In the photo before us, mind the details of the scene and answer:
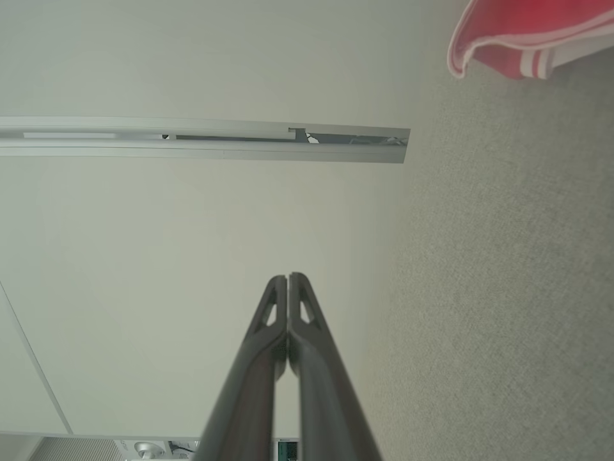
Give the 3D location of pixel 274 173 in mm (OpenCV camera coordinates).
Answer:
(-73, -123, 699)

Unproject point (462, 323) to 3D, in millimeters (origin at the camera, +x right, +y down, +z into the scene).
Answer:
(116, 70, 238)

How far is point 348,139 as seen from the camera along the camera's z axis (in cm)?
68.7

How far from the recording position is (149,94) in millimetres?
620

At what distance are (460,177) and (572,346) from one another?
14.3 cm

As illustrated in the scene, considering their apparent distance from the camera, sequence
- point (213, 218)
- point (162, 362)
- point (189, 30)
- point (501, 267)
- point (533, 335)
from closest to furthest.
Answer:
point (533, 335), point (501, 267), point (189, 30), point (213, 218), point (162, 362)

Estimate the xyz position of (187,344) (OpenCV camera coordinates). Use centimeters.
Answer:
(-34.7, 33.1, 86.6)

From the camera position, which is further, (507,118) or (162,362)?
(162,362)

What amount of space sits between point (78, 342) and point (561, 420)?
1.069 meters

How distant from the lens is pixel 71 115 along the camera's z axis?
0.623 meters

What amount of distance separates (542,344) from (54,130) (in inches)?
33.01

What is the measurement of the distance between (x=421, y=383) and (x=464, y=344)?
3.47 inches

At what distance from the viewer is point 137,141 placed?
0.654 metres

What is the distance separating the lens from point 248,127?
65.9 centimetres

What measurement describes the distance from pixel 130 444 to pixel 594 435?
163.2cm

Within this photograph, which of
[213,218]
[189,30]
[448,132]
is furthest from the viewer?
[213,218]

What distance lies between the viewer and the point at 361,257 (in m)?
0.782

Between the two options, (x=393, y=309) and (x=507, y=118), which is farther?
(x=393, y=309)

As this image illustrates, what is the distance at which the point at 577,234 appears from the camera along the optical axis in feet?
0.505

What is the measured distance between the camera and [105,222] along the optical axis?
71.1 centimetres

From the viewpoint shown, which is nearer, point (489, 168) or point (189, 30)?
point (489, 168)

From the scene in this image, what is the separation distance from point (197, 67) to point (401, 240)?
508mm

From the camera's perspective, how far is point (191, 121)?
0.645 m
